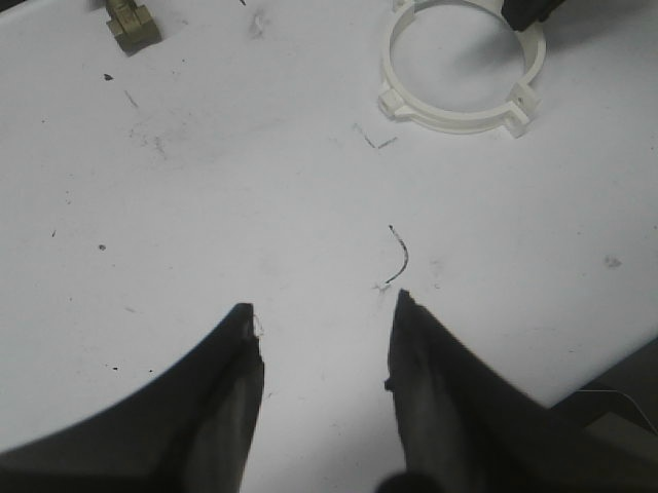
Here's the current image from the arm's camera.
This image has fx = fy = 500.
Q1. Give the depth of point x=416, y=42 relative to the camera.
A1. 40.8 centimeters

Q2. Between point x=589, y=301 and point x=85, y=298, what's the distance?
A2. 33.7 centimeters

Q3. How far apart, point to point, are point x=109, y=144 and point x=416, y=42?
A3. 25.4 centimeters

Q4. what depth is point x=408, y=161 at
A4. 37.3 centimeters

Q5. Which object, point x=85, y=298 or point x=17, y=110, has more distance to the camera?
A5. point x=17, y=110

